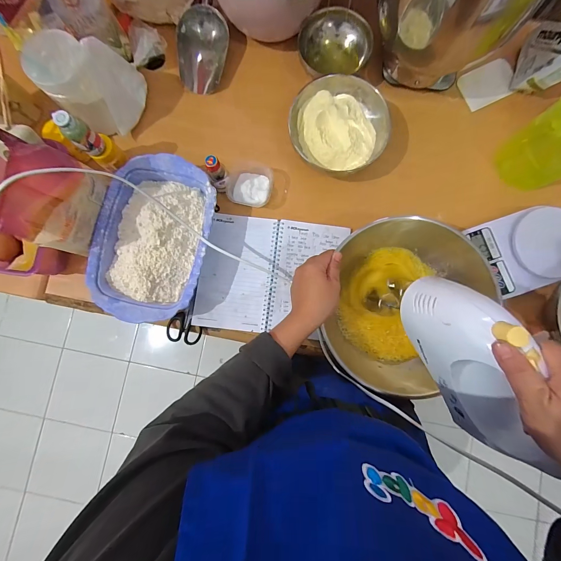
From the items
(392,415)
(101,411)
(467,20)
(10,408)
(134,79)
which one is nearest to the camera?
(392,415)

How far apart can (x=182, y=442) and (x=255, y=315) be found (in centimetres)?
25.9

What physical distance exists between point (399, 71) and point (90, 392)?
1.658m

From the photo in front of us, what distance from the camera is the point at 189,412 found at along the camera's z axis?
303 mm

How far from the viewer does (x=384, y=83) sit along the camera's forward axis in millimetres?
541

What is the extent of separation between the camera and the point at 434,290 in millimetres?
321

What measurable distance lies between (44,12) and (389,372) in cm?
84.5

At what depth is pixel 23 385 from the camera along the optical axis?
1.222 metres

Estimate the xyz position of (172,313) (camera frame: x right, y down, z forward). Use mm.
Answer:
(-173, 52, 448)

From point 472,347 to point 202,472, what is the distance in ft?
0.869

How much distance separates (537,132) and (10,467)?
6.633 ft

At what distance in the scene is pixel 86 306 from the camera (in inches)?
20.22

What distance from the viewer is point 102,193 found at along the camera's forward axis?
1.480 feet

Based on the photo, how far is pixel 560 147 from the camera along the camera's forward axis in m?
0.429

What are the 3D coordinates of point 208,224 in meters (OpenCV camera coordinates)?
(-0.119, -0.092, 0.460)

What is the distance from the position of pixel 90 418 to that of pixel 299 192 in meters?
1.489

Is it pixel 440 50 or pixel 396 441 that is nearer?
pixel 396 441

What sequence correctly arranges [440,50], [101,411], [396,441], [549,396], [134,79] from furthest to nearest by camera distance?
1. [101,411]
2. [134,79]
3. [440,50]
4. [396,441]
5. [549,396]

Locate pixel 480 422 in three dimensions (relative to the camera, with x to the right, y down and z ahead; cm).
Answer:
(21.9, 15.5, 30.6)

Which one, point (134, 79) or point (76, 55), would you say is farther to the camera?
point (134, 79)

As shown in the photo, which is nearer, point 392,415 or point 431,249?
point 392,415

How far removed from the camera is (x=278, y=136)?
1.807 feet

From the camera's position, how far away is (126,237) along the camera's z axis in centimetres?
47.9
